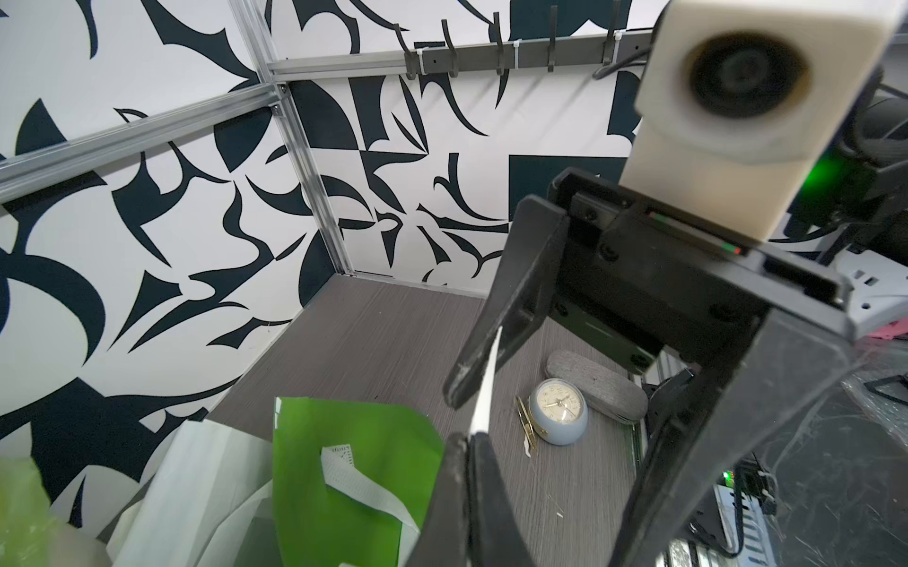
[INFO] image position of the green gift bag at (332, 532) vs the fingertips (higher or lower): lower
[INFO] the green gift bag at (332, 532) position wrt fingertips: left by 9.8 centimetres, down by 18.3 centimetres, forward by 6.8 centimetres
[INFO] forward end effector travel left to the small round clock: 27.2 centimetres
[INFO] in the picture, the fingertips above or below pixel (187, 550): above
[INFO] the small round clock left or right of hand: right
